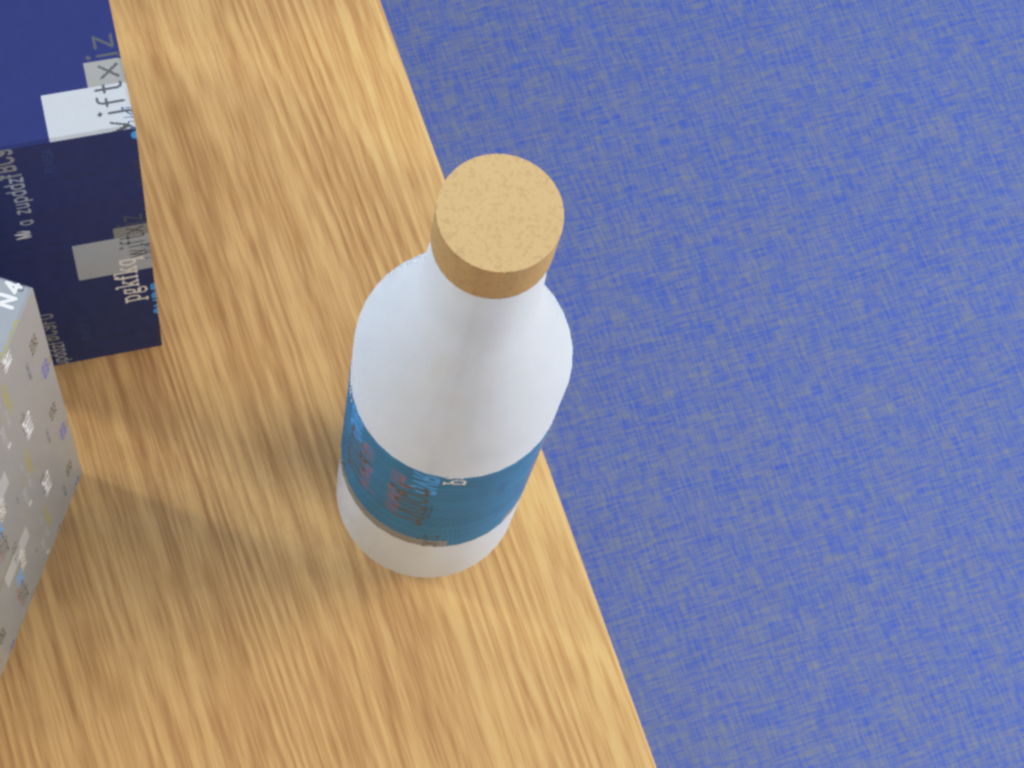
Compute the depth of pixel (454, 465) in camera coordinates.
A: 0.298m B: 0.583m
B
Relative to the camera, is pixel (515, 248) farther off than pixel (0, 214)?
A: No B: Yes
A
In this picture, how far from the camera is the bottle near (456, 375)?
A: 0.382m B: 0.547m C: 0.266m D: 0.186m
B
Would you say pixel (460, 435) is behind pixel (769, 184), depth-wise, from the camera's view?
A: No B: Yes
A
